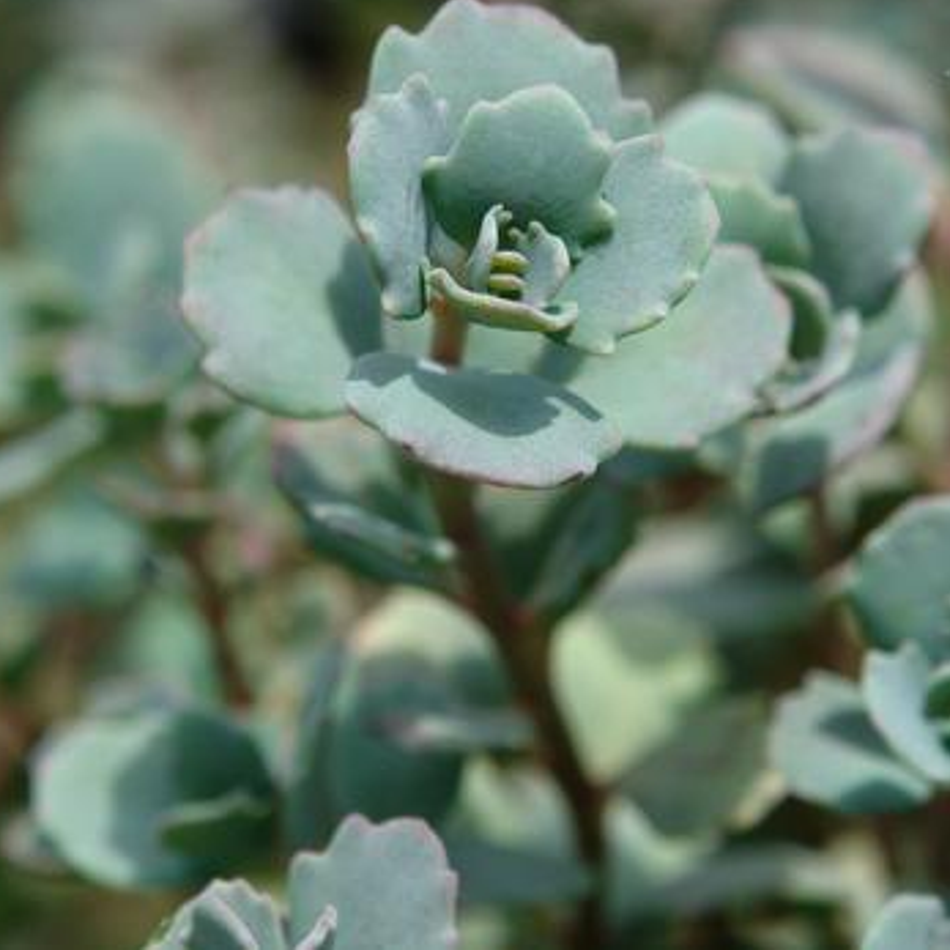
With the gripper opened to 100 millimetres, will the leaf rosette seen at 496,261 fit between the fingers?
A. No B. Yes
B
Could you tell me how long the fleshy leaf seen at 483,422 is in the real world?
17 millimetres
